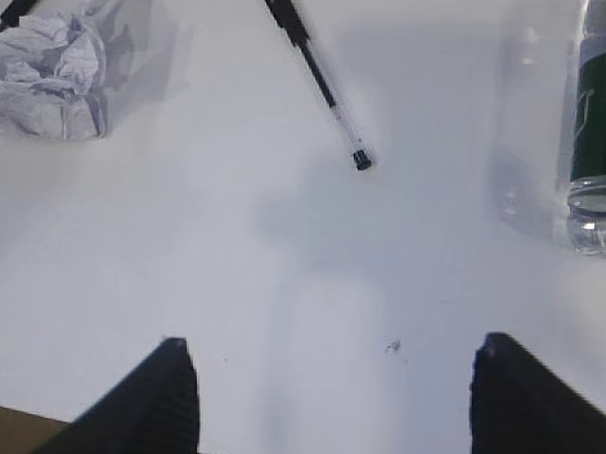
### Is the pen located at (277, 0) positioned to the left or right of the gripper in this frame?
left

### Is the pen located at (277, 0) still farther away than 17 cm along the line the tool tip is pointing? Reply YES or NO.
YES

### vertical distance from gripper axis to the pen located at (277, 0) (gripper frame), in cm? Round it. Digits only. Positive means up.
+4

